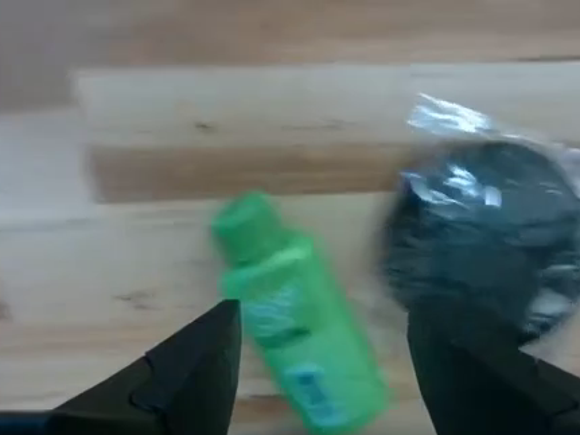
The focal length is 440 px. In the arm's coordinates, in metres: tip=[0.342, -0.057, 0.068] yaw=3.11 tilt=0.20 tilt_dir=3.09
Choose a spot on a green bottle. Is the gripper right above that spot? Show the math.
Green bottle: pixel (306, 334)
Spot straight below the gripper: (293, 266)
Offset right in the image ≈ 0.005 m
Offset up in the image ≈ -0.025 m
Image right, in the arm's axes = (cos(yaw), sin(yaw)) = (cos(3.11), sin(3.11)) = (-1.000, 0.032)
Image up, in the arm's axes = (-sin(yaw), cos(yaw)) = (-0.032, -1.000)
Move = offset right · image right + offset up · image up = 0.005 · (-1.000, 0.032) + (-0.025) · (-0.032, -1.000) = (-0.004, 0.025) m
Goal = tip + move = (0.342, -0.057) + (-0.004, 0.025) = (0.338, -0.032) m
Length of the move = √((-0.004)² + 0.025²) = 0.025 m
Lined up (within 0.02 m)? 0.025 ≥ 0.02, so no
